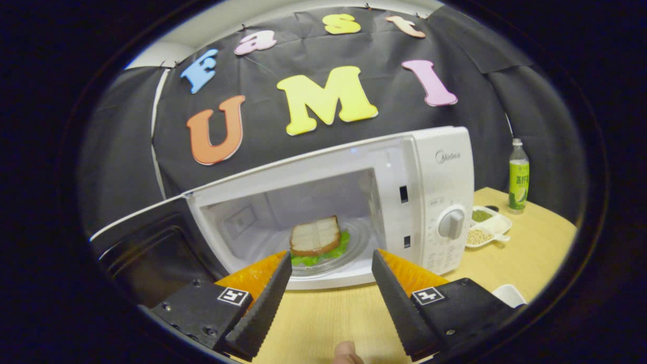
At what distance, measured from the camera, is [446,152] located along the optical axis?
148 mm

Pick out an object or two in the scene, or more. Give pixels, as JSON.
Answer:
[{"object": "open microwave", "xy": [357, 204]}]

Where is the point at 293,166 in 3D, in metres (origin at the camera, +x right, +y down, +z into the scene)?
(-0.035, -0.020, 0.192)

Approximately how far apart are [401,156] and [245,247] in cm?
34.0

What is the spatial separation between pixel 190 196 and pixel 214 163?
0.467m

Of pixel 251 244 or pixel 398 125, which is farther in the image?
pixel 398 125

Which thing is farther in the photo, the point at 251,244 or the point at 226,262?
the point at 251,244

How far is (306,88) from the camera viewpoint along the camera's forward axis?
57.0 centimetres

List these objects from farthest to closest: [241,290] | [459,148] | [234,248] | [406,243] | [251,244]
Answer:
1. [251,244]
2. [234,248]
3. [406,243]
4. [459,148]
5. [241,290]

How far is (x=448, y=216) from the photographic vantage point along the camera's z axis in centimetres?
15.9

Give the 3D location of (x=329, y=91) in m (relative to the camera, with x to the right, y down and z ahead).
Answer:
(0.019, -0.395, 0.564)

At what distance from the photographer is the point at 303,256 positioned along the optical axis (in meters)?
0.329

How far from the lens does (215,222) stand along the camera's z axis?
242 millimetres

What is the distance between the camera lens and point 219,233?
0.241 meters

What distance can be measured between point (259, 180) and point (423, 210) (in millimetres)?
201

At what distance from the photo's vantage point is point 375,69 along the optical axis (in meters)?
0.524

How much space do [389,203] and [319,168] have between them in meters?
0.100

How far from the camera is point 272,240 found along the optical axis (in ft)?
1.297
